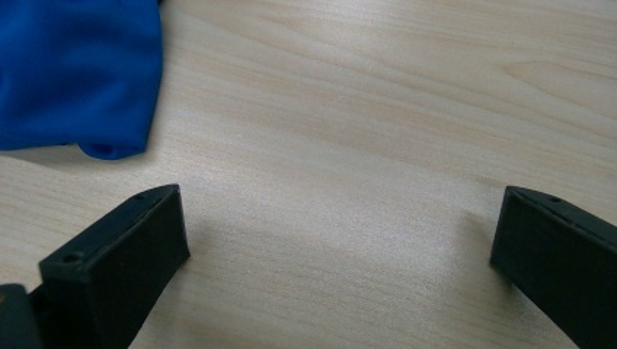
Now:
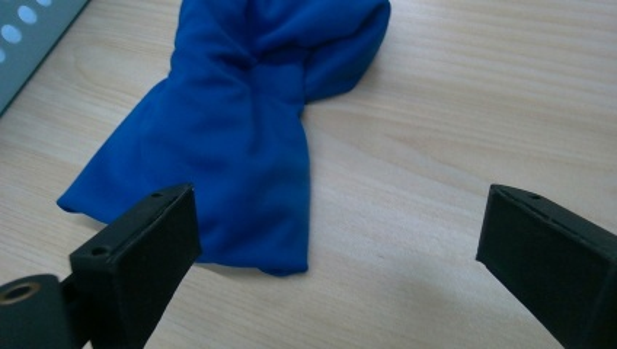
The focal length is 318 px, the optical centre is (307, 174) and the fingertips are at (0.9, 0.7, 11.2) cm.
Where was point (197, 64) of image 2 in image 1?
out of view
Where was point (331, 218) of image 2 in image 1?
[189, 100]
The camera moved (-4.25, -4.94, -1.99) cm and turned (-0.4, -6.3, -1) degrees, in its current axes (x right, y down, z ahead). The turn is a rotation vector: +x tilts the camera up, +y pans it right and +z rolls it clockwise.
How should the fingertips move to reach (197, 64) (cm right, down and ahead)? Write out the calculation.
Same point in image 1: out of view, so can't triangulate
Estimated depth ≈ 12.5 cm
Right of the camera = (x − centre x) × depth ÷ focal length = (197 − 307) × 12.5 ÷ 318 = -4.3 cm
Down from the camera = (y − centre y) × depth ÷ focal length = (64 − 174) × 12.5 ÷ 318 = -4.3 cm
Offset = (right, down, depth) − fingertips = (-4.3, -4.3, 12.5) − (0.9, 0.7, 11.2) = (-5.2, -5.0, 1.3) cm
Between the fingers? no
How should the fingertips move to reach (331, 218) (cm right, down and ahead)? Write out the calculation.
Same point in image 1: (189, 100)
Lens distortion: small
Corrected for the turn = (189, 100) rotated by (0.4, 6.3, 1) degrees = (228, 98)
Disparity in y = 98 − 218 = -120 px
Pixels from centre = 98 − 174 = -76 px
Depth = (focal length × move down − pixels from centre × move ahead) ÷ disparity = (318 × (-4.94) − (-76) × (-1.99)) ÷ (-120) = (-1570.92 − 151.24) ÷ (-120) = -1722.16 ÷ (-120) = 14.4 cm
Right of the camera = (x − centre x) × depth ÷ focal length = (331 − 307) × 14.4 ÷ 318 = 1.1 cm
Down from the camera = (y − centre y) × depth ÷ focal length = (218 − 174) × 14.4 ÷ 318 = 2.0 cm
Offset = (right, down, depth) − fingertips = (1.1, 2.0, 14.4) − (0.9, 0.7, 11.2) = (0.2, 1.3, 3.2) cm
Between the fingers? no
